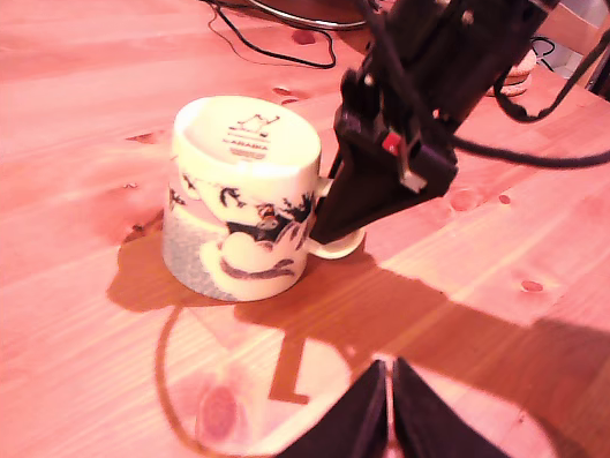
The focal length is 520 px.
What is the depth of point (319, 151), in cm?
27.5
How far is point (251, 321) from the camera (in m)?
0.282
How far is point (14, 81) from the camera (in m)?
0.384
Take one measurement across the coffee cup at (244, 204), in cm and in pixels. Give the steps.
Physical size ≈ 11.0 cm
Endpoints: (196, 101), (284, 290)
Size in pixels = √((284 - 196)² + (290 - 101)²) = 208 px
